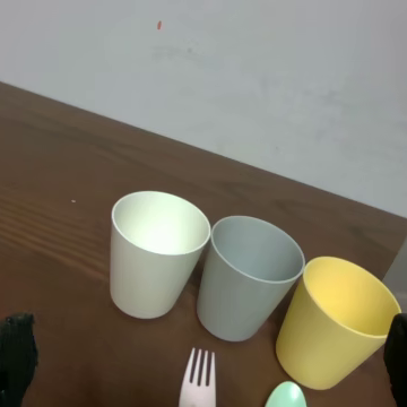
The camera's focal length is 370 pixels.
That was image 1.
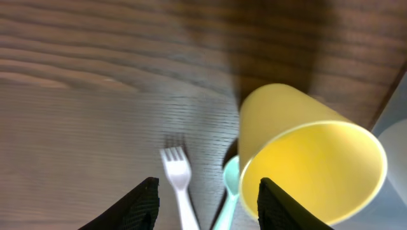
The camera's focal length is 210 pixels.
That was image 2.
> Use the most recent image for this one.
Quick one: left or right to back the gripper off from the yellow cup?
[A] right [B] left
B
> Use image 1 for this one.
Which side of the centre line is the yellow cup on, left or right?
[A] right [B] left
A
